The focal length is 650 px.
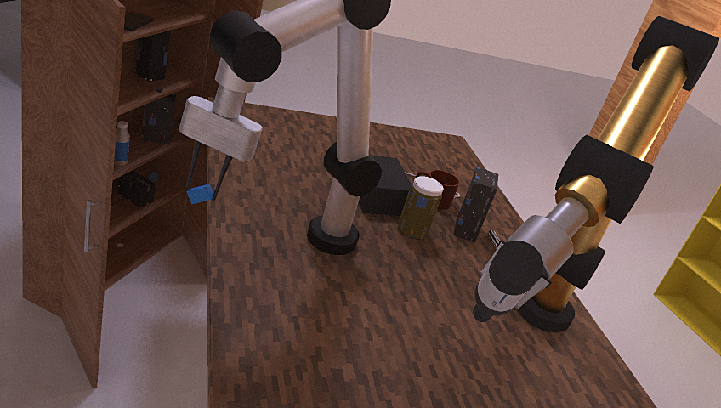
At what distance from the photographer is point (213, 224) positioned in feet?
4.728

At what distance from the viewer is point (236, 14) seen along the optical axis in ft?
3.603

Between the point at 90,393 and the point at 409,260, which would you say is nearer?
the point at 409,260

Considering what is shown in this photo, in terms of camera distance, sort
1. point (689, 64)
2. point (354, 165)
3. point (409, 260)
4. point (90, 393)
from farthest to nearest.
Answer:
point (90, 393), point (409, 260), point (354, 165), point (689, 64)

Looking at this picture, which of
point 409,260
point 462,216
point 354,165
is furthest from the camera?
point 462,216

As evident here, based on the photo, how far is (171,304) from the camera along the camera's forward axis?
7.722ft

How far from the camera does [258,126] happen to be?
45.89 inches

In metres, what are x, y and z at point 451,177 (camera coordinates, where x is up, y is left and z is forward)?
(0.075, -0.252, 1.806)

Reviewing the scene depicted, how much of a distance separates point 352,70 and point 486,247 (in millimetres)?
660

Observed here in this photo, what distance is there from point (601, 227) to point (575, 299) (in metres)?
0.310

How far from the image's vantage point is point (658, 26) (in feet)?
3.699

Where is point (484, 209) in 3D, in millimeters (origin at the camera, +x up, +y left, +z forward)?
(-14, -309, 1620)

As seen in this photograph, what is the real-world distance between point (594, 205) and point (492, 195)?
659 millimetres

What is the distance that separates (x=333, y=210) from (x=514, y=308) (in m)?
0.465

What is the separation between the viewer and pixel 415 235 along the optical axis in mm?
1596

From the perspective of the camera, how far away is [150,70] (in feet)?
7.231

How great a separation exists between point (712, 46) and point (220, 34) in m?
0.829

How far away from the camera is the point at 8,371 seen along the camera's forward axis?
193.6 centimetres

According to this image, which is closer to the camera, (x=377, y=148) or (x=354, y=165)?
(x=354, y=165)

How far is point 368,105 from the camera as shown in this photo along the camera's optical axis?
51.05 inches

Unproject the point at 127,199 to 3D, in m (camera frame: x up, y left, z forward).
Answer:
(0.017, 0.869, 2.413)

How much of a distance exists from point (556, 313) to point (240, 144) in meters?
0.783

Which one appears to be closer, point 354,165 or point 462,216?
point 354,165
